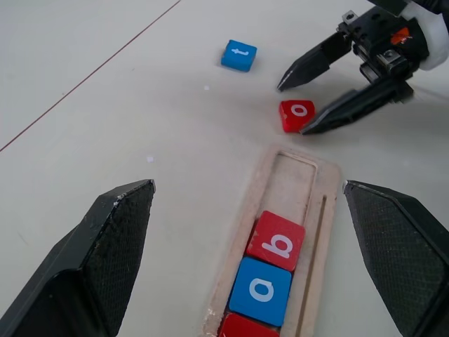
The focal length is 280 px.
Considering the gripper fingers open to 70 mm, is the blue letter block near (259, 296) too wide to fit between them? Answer yes or no.
no
The blue letter block near (259, 296) remains still. In the picture, must the wooden tray near (295, 185) travel down or up to get to it?
down
